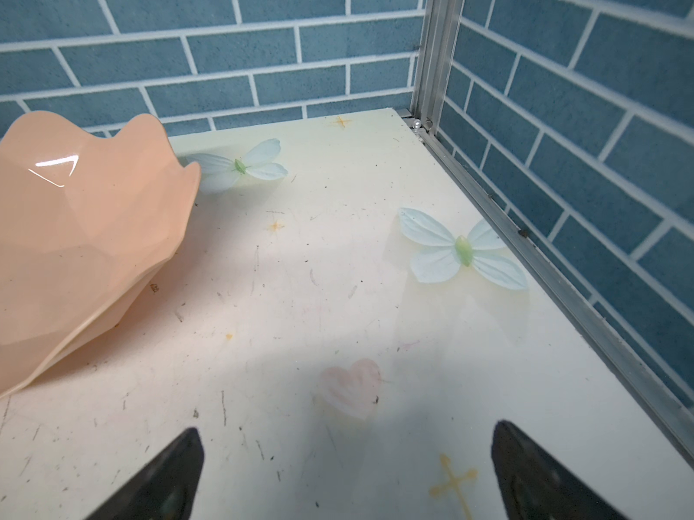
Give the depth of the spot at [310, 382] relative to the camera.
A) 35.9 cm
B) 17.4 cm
B)
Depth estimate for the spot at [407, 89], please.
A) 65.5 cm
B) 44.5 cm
B)
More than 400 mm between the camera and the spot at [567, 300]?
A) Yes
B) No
B)
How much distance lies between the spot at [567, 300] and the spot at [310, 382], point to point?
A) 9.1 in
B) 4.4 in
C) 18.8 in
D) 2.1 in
A)
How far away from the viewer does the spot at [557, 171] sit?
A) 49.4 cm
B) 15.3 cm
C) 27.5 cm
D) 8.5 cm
C)
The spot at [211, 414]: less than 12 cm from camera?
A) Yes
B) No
B)
